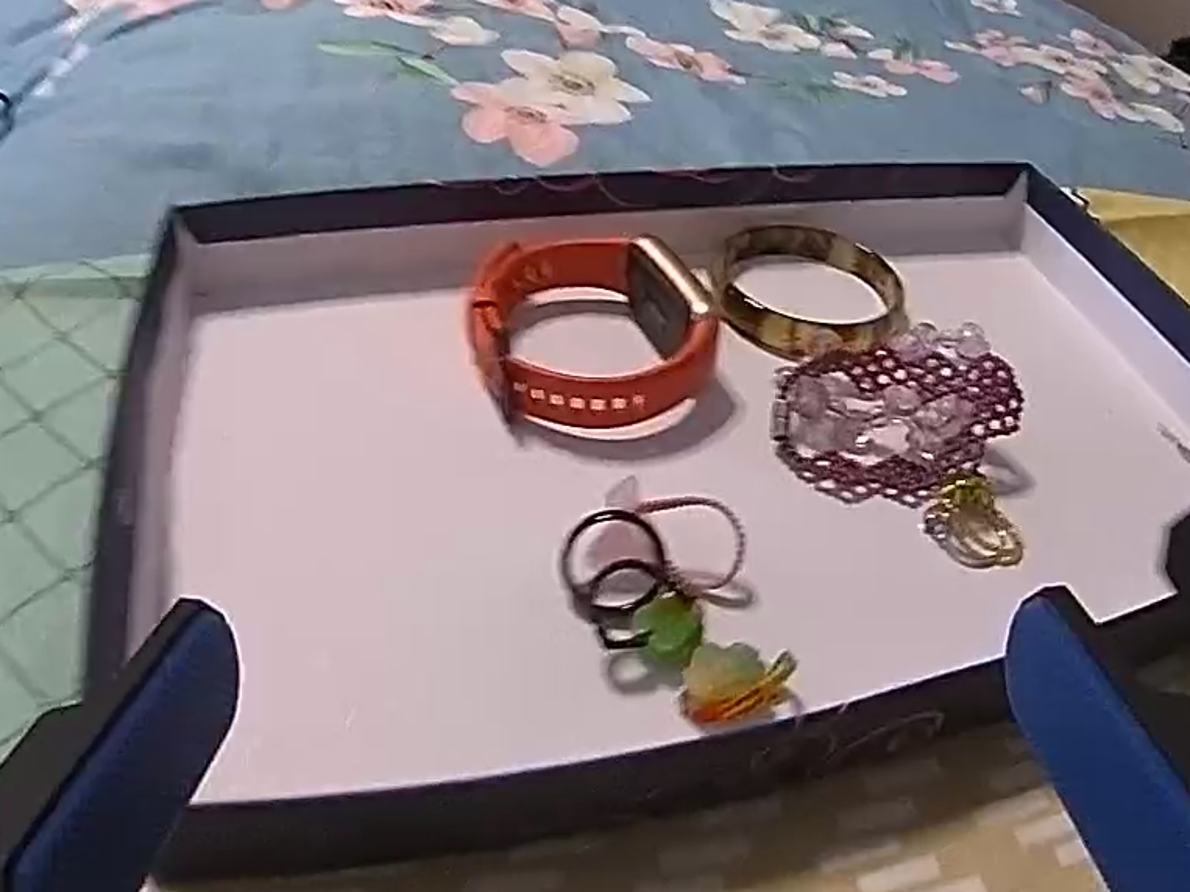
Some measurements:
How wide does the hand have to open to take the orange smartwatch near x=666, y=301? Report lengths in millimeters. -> 63mm or so.
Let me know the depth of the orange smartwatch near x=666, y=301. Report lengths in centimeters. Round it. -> Close to 26cm.
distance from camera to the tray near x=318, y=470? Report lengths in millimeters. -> Roughly 222mm.
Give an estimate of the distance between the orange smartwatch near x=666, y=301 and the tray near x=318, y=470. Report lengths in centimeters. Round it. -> 10cm or so.
